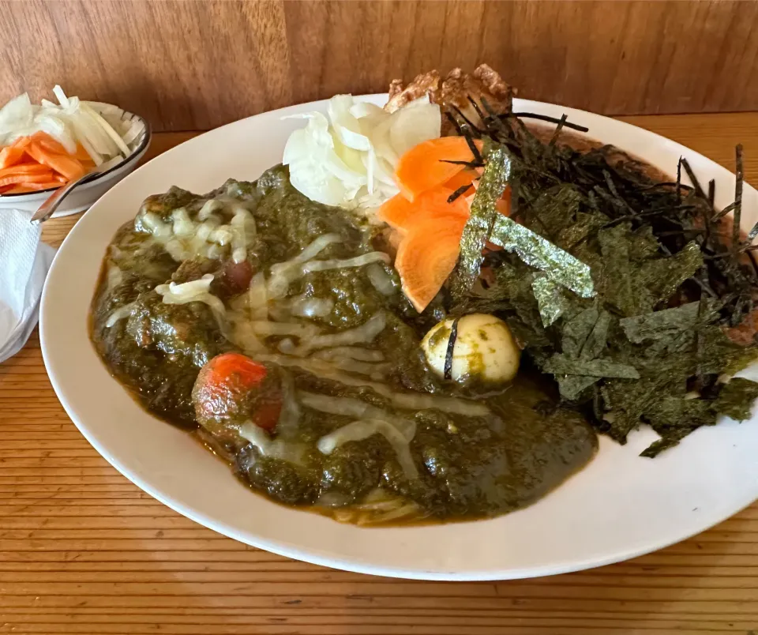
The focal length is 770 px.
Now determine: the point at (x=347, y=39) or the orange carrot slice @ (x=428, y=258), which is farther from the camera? The point at (x=347, y=39)
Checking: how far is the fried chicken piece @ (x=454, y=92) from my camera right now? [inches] Roughly 13 inches
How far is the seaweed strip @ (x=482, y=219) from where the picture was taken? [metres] Roughly 0.27 metres
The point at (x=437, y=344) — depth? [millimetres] Roughly 265 millimetres
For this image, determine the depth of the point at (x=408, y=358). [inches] Roughly 11 inches
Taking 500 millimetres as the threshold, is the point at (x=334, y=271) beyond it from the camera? No
